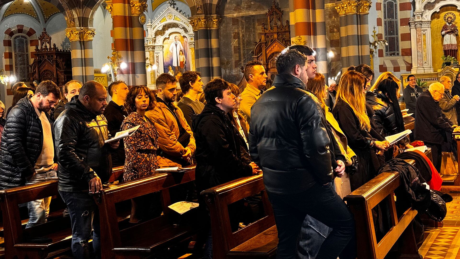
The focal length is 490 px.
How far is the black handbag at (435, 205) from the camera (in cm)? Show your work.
Edge pixels: (435, 190), (435, 221)
True size ≈ 28.4 cm
Size in pixels = 221 − 190 = 31 px
Depth = focal length × true size ÷ size in pixels = 490 × 28.4 ÷ 31 = 448.9 cm
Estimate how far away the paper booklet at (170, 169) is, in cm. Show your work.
Edge pixels: (155, 169), (188, 169)
True size ≈ 31.2 cm
Size in pixels = 188 − 155 = 33 px
Depth = focal length × true size ÷ size in pixels = 490 × 31.2 ÷ 33 = 463.3 cm
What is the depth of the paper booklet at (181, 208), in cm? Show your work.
Edge pixels: (167, 207), (198, 203)
True size ≈ 26.6 cm
Size in pixels = √((198 − 167)² + (207 − 203)²) = 31 px
Depth = focal length × true size ÷ size in pixels = 490 × 26.6 ÷ 31 = 420.5 cm
